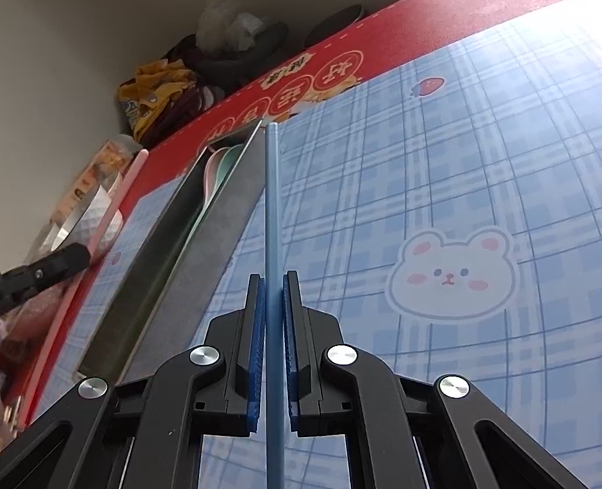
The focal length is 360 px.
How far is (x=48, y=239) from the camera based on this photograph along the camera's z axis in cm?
61.0

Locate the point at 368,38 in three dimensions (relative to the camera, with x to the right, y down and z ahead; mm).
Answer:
(88, -250, 383)

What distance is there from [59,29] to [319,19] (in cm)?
90.2

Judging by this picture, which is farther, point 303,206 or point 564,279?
point 303,206

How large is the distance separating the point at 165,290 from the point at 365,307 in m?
0.137

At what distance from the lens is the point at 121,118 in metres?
0.992

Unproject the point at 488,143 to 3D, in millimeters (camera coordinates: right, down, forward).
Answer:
(113, -56, 186)

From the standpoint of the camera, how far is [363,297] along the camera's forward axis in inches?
7.28

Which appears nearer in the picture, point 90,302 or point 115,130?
point 90,302

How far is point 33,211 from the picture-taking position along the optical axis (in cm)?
73.3

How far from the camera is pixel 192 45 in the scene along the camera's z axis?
1.042 m

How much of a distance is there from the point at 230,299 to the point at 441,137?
184mm

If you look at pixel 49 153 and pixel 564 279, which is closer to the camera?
pixel 564 279

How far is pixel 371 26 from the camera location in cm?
40.3

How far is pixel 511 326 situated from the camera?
0.416 feet

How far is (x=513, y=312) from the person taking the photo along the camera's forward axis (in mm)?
129

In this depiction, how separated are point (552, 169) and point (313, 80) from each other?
32.6cm

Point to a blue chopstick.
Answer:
(271, 194)

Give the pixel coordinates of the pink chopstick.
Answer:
(125,188)
